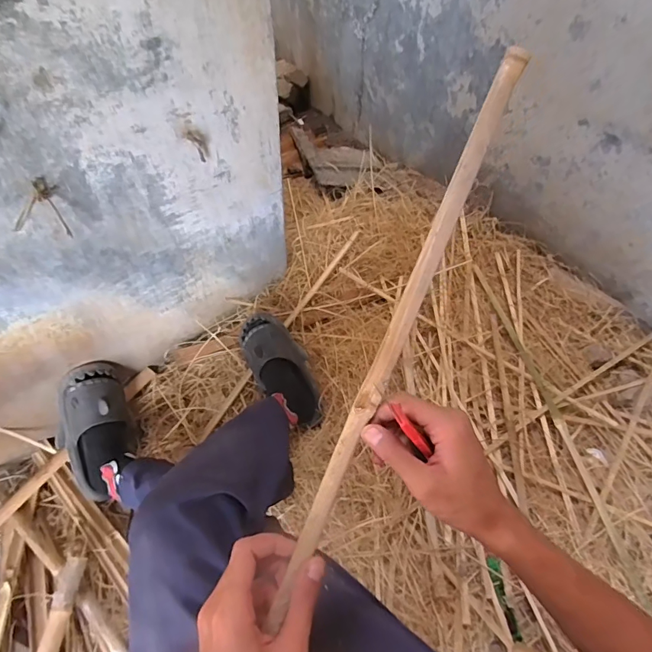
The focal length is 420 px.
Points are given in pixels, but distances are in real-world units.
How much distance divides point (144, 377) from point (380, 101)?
1197 millimetres

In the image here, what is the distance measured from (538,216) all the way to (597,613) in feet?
3.762

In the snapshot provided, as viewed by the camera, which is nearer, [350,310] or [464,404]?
[464,404]

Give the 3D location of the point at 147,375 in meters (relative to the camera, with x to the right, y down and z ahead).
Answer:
(-0.433, 0.120, 1.027)

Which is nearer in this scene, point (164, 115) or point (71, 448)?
point (164, 115)

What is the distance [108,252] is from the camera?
0.756 m

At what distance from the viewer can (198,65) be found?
649 millimetres

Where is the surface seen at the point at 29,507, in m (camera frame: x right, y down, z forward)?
(-0.608, 0.372, 0.865)

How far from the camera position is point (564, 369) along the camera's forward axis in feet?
3.510

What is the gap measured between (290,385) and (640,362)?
35.56 inches

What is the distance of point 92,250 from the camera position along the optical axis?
2.404 feet

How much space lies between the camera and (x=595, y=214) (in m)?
1.127

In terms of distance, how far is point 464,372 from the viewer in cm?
103.7

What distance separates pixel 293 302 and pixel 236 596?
2.890ft

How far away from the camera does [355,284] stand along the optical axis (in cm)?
117.2

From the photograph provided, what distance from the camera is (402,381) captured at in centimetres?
101.2

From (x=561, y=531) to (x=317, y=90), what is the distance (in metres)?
1.688

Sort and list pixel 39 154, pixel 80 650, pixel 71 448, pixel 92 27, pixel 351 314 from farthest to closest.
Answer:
pixel 351 314 → pixel 71 448 → pixel 80 650 → pixel 39 154 → pixel 92 27

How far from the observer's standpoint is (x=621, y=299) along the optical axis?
1.175m

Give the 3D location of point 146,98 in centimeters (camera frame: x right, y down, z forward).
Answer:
(-26.7, -33.9, 63.1)

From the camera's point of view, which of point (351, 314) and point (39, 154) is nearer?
point (39, 154)

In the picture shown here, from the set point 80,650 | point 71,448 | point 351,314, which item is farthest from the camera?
point 351,314

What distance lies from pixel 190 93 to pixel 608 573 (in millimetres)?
1130
